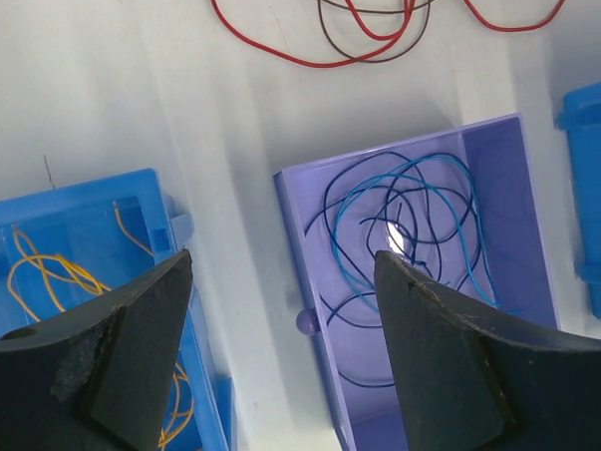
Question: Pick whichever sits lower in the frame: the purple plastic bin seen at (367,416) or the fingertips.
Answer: The purple plastic bin seen at (367,416) is lower in the frame.

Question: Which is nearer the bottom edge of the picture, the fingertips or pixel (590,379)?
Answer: Pixel (590,379) is closer to the bottom edge than the fingertips.

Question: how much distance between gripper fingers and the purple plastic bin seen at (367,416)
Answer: 246 mm away.

